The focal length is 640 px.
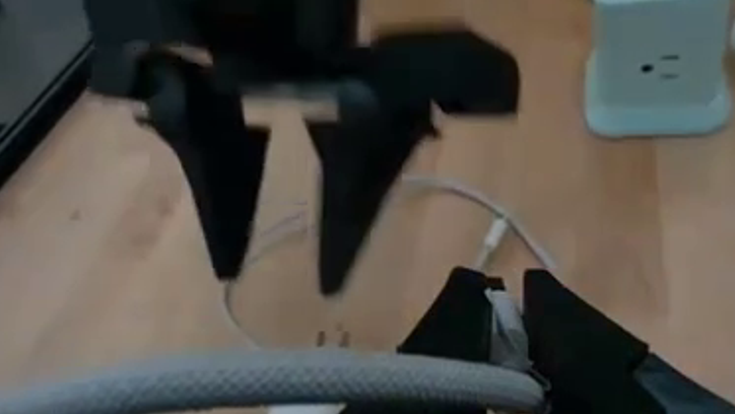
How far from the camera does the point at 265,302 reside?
0.365 m

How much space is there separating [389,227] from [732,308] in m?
0.185

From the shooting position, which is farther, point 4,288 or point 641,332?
point 4,288

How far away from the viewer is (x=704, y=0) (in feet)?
0.988

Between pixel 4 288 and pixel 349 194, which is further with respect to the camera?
pixel 4 288

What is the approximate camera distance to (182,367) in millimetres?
65

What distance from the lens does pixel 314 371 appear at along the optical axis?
0.064 m

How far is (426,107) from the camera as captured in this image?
0.244 meters

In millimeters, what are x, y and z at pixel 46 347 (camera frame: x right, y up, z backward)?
(-183, -81, -390)

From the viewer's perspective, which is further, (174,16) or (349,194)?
(349,194)

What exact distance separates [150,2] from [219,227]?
102 mm

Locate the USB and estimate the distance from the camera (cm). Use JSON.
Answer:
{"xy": [198, 395], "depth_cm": 6.4}

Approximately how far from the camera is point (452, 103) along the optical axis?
22.9 cm

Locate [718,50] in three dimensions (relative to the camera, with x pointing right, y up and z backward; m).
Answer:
(0.188, 0.084, -0.320)

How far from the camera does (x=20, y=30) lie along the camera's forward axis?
9.841 ft

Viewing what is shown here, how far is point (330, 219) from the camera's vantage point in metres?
0.266

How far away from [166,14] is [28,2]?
348.2 centimetres

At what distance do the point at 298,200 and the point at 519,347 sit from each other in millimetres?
331
